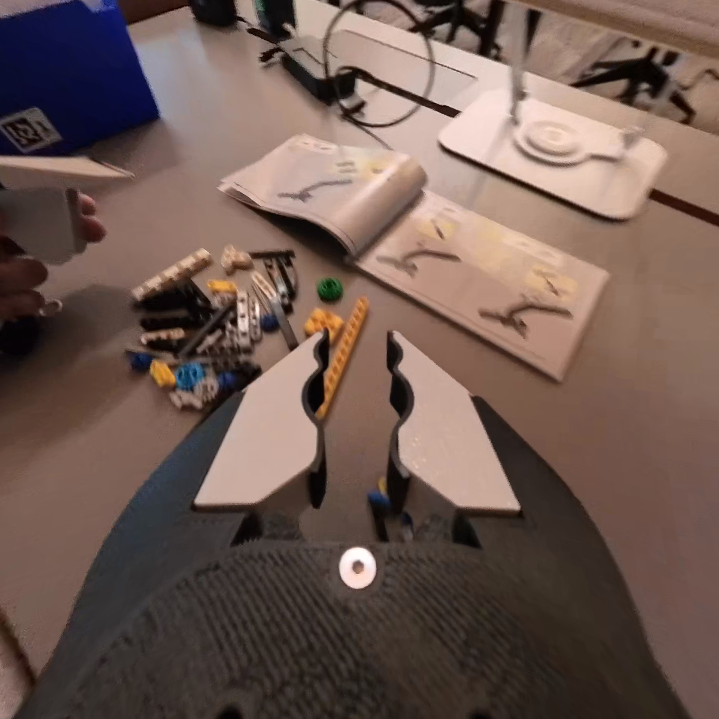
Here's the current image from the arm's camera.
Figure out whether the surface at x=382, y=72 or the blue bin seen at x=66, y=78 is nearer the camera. blue bin seen at x=66, y=78
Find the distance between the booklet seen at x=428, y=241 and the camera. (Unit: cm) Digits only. 28.2
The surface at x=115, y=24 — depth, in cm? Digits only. 29.9
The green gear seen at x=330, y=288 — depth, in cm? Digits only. 25.2
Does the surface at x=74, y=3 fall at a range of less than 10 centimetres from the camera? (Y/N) N
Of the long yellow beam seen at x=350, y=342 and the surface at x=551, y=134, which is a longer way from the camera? surface at x=551, y=134
